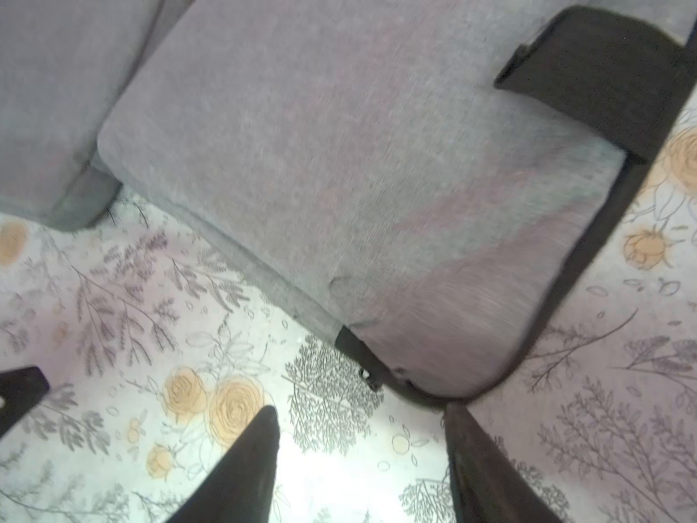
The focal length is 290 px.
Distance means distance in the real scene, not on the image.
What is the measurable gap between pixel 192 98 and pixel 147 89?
42mm

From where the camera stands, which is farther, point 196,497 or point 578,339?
point 578,339

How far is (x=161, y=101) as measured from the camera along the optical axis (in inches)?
8.07

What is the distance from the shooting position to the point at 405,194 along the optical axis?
14.6 cm

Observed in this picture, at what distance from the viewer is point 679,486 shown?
12.3cm

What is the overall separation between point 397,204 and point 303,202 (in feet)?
0.17

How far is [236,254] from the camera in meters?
0.18

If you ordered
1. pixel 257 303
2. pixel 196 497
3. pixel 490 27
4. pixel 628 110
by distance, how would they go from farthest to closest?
pixel 257 303
pixel 490 27
pixel 628 110
pixel 196 497

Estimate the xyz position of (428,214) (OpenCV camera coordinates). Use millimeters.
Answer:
(39, -21, 142)

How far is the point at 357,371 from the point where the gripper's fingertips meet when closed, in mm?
75

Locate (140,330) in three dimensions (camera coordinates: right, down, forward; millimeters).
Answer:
(-148, 46, 216)

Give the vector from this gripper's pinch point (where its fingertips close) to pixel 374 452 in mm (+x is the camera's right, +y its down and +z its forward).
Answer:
(10, 46, 63)

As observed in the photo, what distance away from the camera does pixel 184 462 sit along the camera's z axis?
18.5 cm

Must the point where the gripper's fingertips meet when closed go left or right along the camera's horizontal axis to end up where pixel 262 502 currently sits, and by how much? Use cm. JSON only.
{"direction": "left", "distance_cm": 2.9}

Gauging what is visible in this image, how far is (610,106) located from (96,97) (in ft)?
1.10

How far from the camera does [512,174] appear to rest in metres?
0.14

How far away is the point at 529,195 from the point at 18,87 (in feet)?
1.31

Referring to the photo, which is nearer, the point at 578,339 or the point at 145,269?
the point at 578,339

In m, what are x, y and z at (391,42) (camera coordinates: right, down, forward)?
(0.025, -0.117, 0.167)

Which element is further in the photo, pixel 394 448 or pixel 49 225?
pixel 49 225

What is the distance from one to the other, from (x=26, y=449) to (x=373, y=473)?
0.818 ft

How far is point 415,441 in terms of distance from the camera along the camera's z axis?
154 millimetres

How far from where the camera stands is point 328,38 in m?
0.18

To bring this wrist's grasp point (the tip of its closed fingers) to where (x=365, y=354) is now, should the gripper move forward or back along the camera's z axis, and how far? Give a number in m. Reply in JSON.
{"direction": "forward", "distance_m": 0.059}

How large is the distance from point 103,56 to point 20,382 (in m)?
0.23

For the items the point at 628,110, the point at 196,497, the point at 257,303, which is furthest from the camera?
the point at 257,303

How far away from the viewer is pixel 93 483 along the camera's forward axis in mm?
198
